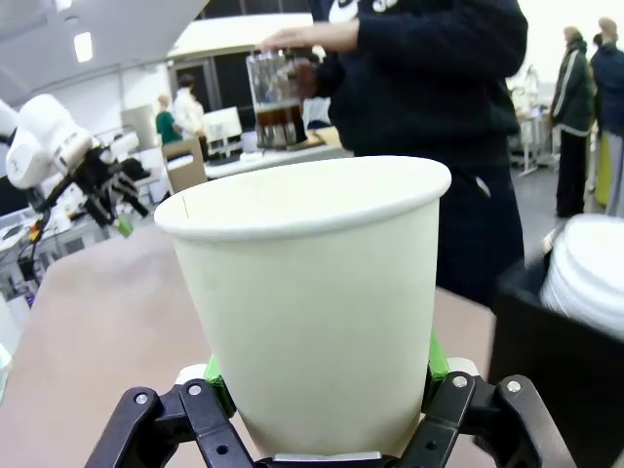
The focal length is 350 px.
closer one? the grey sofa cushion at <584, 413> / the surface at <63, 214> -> I can't see the grey sofa cushion here.
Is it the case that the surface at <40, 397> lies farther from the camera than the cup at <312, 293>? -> Yes.
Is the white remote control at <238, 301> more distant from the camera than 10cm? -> I can't tell, because I don't see any white remote control.
